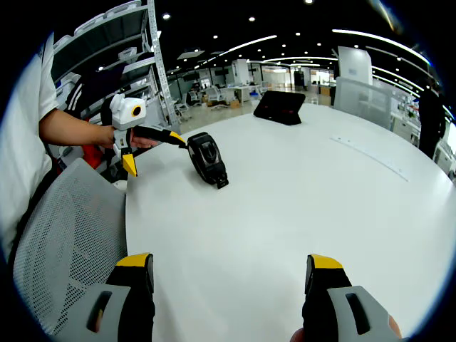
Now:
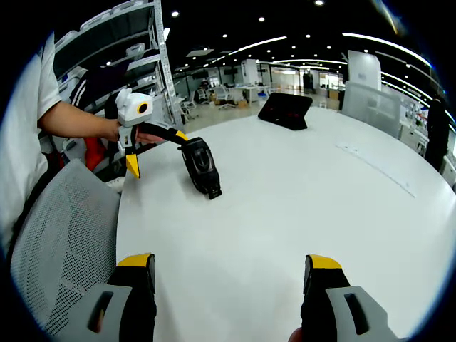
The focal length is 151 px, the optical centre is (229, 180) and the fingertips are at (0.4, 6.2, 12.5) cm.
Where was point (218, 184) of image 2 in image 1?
[224, 175]
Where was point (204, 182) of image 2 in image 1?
[211, 173]
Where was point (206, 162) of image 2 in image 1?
[213, 154]
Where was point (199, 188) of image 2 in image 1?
[207, 179]
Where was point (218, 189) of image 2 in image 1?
[225, 178]
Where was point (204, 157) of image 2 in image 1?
[212, 149]
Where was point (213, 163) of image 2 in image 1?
[219, 155]
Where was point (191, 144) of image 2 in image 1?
[197, 138]
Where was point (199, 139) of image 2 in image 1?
[204, 134]
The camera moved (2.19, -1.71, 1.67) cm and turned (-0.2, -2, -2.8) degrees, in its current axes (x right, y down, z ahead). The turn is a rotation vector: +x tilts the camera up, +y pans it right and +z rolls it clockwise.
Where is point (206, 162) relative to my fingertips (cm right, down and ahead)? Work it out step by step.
In image 1: (213, 154)
Lens distortion: small
Corrected for the turn = (213, 154) rotated by (0.2, 2, 2.8) degrees = (220, 153)
Disparity in x = 220 - 206 = 14 px
Pixels from centre = 220 - 229 = -9 px
Depth = (focal length * move right - pixels from centre * move ahead) / disparity = (151 * 2.19 - (-9) * 1.67) / 14 = (330.69 - (-15.03)) / 14 = 345.72 / 14 = 24.7 cm
Right of the camera = (x - centre x) * depth / focal length = (206 - 229) * 24.7 / 151 = -3.8 cm
Down from the camera = (y - centre y) * depth / focal length = (162 - 180) * 24.7 / 151 = -2.9 cm
Offset = (right, down, depth) - fingertips = (-3.8, -2.9, 24.7) - (0.4, 6.2, 12.5) = (-4.2, -9.1, 12.2) cm
If I closed now, would that point be between the fingertips? no
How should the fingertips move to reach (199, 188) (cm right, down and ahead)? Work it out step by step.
In image 1: (207, 179)
Lens distortion: small
Corrected for the turn = (207, 179) rotated by (0.2, 2, 2.8) degrees = (212, 178)
Disparity in x = 212 - 199 = 13 px
Pixels from centre = 212 - 229 = -17 px
Depth = (focal length * move right - pixels from centre * move ahead) / disparity = (151 * 2.19 - (-17) * 1.67) / 13 = (330.69 - (-28.39)) / 13 = 359.08 / 13 = 27.6 cm
Right of the camera = (x - centre x) * depth / focal length = (199 - 229) * 27.6 / 151 = -5.5 cm
Down from the camera = (y - centre y) * depth / focal length = (188 - 180) * 27.6 / 151 = 1.5 cm
Offset = (right, down, depth) - fingertips = (-5.5, 1.5, 27.6) - (0.4, 6.2, 12.5) = (-5.9, -4.7, 15.1) cm
If I closed now, would that point be between the fingertips? no
